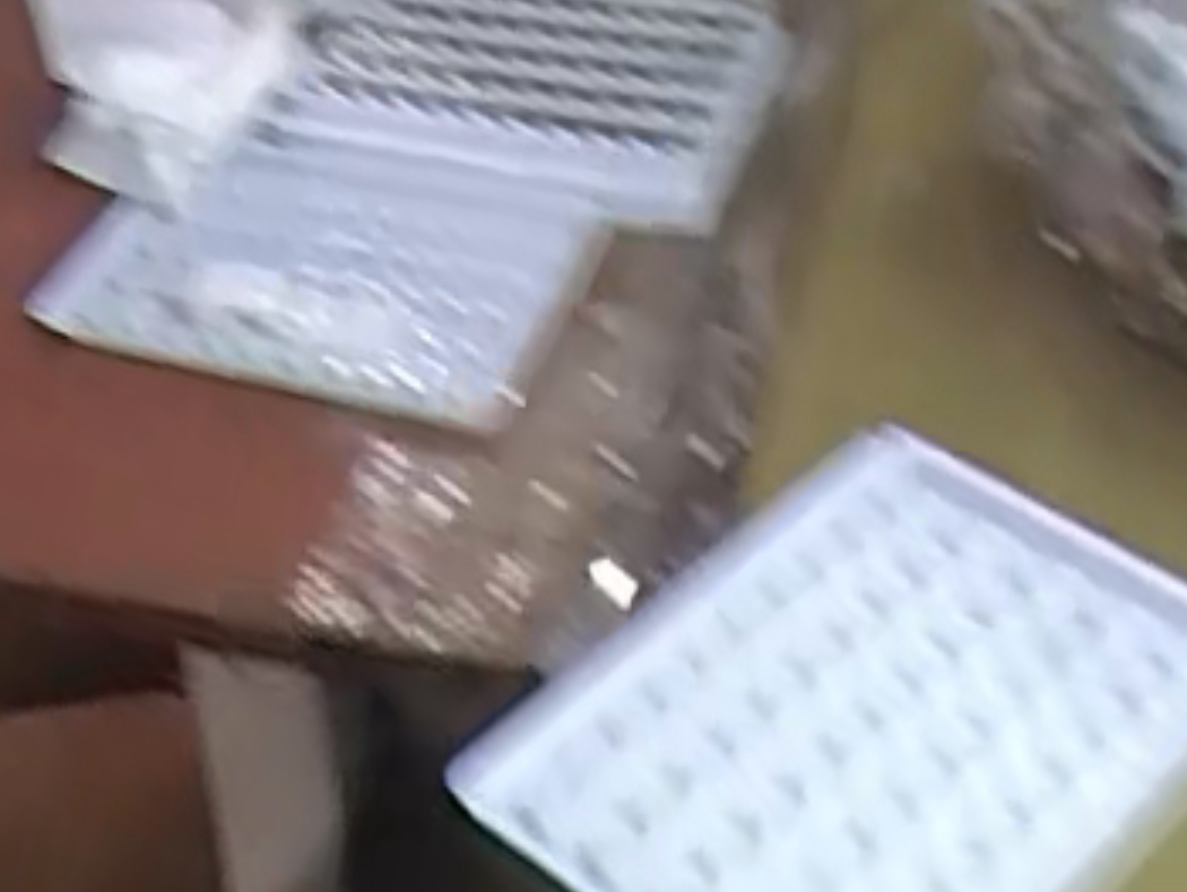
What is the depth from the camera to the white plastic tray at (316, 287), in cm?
54.5
